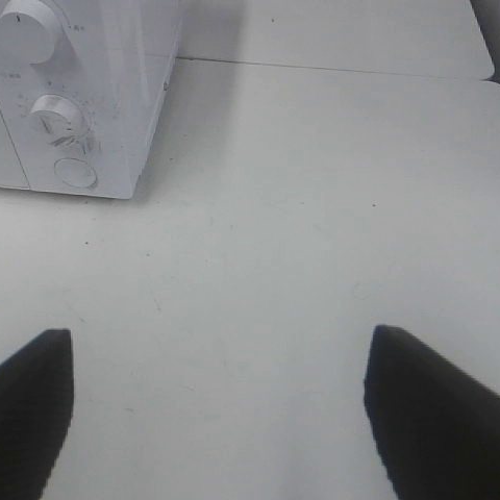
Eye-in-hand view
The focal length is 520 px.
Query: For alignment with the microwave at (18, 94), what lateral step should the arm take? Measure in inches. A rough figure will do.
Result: left by 6 in
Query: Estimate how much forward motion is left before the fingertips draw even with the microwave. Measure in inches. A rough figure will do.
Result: ~12 in
